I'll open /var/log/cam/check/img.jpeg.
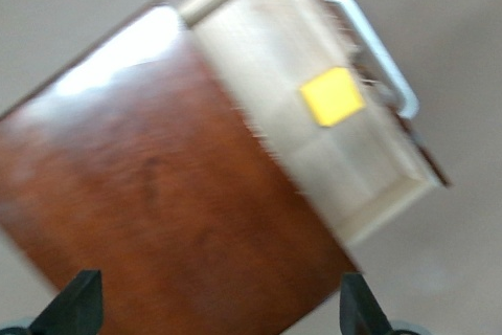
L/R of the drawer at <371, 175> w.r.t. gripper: right
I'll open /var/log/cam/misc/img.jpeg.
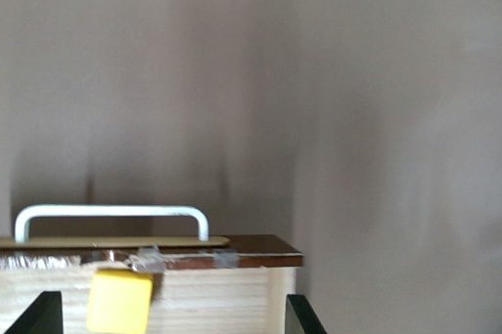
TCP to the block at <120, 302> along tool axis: 150 millimeters
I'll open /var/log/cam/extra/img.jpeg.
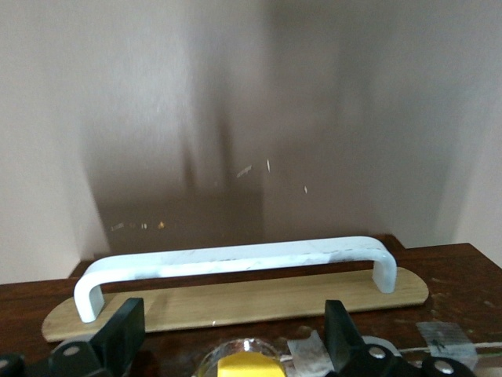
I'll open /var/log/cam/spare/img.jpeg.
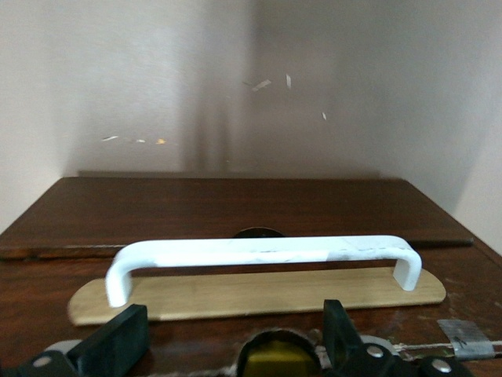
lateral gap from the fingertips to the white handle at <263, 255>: right: 15 millimeters
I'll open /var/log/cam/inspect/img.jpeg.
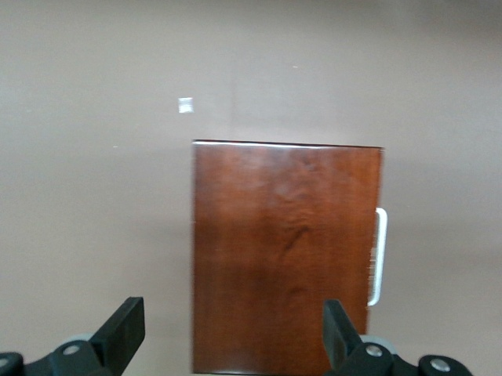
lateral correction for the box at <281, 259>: right: 50 millimeters
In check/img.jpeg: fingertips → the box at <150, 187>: 242 millimeters
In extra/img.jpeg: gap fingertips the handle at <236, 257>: 26 millimeters
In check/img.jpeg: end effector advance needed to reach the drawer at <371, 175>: 340 millimeters
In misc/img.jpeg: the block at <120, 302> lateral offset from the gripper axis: left: 57 millimeters
